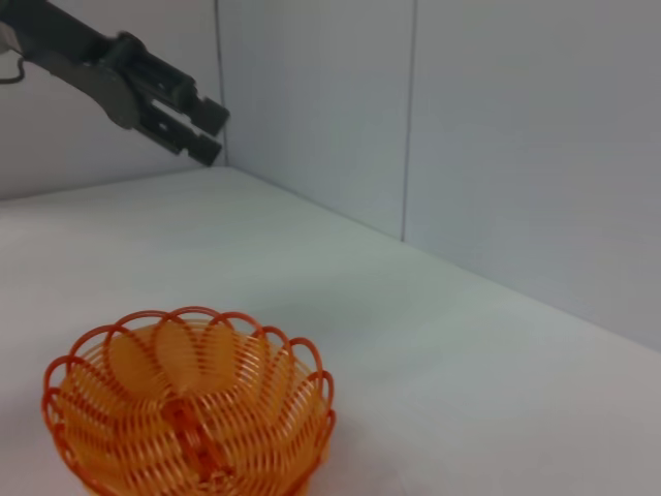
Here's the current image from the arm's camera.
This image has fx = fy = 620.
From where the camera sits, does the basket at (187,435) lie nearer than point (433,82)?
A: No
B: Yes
B
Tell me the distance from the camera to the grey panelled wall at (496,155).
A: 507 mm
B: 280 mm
A
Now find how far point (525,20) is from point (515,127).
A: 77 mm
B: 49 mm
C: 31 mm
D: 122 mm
A
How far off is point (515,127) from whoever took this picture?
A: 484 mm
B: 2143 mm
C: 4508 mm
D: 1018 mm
A
